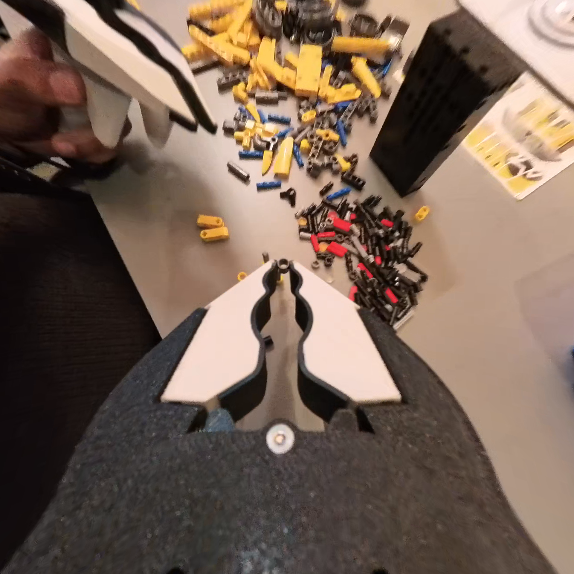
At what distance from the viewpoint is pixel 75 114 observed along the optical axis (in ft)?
0.569

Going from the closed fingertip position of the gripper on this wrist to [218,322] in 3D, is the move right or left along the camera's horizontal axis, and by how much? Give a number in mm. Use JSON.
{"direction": "left", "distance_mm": 25}

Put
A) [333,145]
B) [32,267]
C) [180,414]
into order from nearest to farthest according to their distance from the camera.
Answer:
1. [180,414]
2. [32,267]
3. [333,145]

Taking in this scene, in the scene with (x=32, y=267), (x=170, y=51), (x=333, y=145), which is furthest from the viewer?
(x=333, y=145)

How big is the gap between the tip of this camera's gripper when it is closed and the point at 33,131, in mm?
217

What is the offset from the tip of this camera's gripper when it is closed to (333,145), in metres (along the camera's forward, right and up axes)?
(0.084, 0.045, 0.124)

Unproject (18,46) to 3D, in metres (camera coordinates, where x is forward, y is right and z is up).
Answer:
(0.143, -0.159, 0.143)

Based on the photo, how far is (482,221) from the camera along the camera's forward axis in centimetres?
22.9

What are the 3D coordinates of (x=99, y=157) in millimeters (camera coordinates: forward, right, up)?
(195, -152, 105)

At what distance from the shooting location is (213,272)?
0.211 m

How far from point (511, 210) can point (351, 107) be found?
18.8 centimetres

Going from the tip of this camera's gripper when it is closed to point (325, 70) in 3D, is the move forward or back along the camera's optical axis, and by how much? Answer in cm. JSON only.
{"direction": "forward", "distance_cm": 10.1}

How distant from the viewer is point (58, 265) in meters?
0.188

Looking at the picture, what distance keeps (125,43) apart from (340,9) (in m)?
0.310

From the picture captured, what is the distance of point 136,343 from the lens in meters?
0.201

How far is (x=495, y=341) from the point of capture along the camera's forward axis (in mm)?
203

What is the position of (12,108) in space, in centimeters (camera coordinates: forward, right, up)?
(16.2, -18.5, 12.0)

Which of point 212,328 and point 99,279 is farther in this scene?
point 99,279

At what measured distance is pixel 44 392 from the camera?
0.520 feet

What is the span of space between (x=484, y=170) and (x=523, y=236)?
0.247 feet

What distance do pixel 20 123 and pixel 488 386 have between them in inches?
15.95

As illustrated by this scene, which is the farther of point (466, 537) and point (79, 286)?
point (79, 286)

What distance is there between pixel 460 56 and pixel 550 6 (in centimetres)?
32.7

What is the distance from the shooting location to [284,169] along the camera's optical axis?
22.8 centimetres

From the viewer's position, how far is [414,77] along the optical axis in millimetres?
166

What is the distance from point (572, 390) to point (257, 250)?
28.3 centimetres

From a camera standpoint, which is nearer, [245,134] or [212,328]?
[212,328]
